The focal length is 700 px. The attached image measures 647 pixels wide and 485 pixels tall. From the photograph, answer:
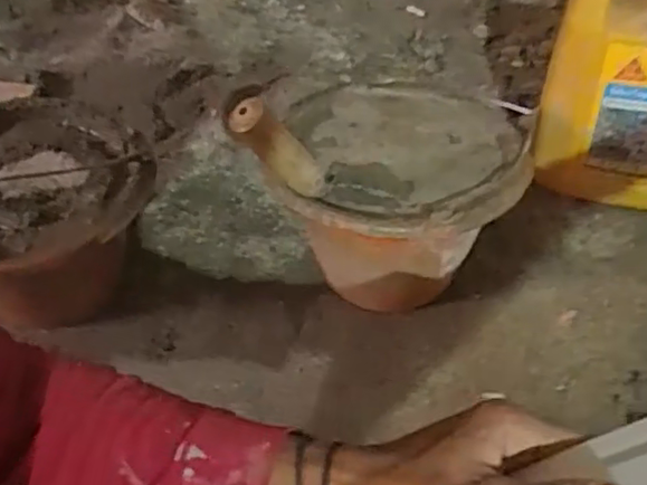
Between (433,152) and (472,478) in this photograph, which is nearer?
(472,478)

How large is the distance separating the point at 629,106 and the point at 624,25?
0.295 feet

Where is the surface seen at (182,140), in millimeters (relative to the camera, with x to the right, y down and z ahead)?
(-204, -148, 1005)

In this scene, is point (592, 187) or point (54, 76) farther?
point (54, 76)

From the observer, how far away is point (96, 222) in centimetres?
68.8

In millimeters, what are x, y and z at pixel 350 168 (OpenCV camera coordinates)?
(27, -75, 708)

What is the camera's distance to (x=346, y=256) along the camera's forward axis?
720 millimetres

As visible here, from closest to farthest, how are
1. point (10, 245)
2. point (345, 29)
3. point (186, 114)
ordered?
1. point (10, 245)
2. point (186, 114)
3. point (345, 29)

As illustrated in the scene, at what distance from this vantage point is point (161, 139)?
102.2cm

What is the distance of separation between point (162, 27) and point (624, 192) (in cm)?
76.8

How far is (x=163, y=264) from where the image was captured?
2.715 feet

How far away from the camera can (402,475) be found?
349 mm

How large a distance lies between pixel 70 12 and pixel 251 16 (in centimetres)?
34.5

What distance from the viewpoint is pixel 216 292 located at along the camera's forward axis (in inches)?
31.53

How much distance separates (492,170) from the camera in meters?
0.702

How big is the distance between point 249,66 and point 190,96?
0.118m

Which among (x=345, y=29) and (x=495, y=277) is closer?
(x=495, y=277)

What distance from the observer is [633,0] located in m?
0.747

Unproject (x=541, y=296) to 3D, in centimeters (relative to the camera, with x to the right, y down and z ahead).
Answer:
(24.0, 6.0, 77.9)

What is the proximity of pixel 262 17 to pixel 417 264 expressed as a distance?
73.6 cm

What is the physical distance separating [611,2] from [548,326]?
34.2 cm

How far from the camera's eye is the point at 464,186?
68.6 cm

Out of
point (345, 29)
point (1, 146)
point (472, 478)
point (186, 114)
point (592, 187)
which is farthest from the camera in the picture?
point (345, 29)
